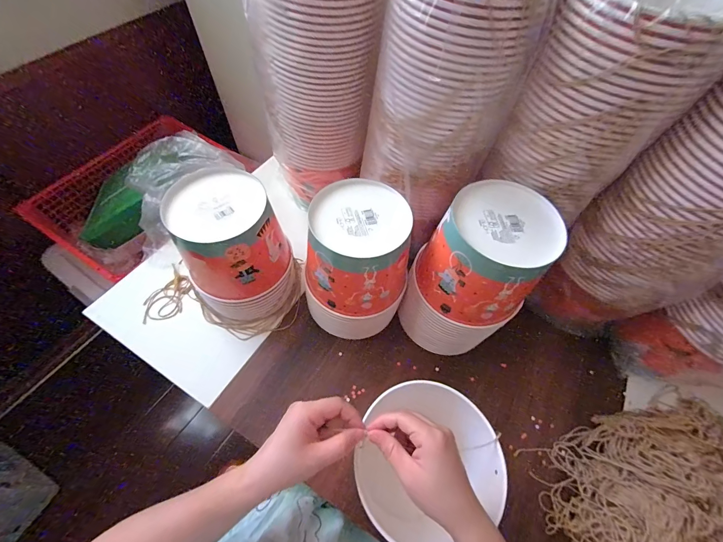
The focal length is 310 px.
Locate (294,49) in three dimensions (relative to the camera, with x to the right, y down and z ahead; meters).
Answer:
(-0.088, -0.291, 0.411)

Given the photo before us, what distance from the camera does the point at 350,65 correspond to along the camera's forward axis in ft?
1.43

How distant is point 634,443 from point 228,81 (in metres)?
1.28

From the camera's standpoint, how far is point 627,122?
303 millimetres

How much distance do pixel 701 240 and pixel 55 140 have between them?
46.32 inches

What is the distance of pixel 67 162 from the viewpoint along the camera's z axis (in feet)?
2.57

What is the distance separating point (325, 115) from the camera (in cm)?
48.7

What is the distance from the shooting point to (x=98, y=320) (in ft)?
1.70

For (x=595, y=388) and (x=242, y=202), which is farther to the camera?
(x=595, y=388)

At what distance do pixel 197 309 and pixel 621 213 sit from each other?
63.9cm

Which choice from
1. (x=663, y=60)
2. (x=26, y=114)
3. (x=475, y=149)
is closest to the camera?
(x=663, y=60)

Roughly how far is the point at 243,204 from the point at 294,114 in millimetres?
178

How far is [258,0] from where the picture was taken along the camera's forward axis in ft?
1.24

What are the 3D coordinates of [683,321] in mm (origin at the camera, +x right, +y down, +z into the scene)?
(447, 71, 435)

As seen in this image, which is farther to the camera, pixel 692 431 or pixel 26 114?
pixel 26 114

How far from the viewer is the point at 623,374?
538 mm

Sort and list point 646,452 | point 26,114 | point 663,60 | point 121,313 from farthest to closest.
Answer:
point 26,114, point 121,313, point 646,452, point 663,60

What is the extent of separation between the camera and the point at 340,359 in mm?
520

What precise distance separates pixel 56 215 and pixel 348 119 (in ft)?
2.83

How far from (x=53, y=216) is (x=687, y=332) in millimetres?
1343

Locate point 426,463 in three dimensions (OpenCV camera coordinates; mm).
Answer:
(57, 169, 275)

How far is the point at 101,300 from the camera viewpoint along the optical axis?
21.07 inches

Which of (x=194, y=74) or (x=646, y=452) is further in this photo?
(x=194, y=74)
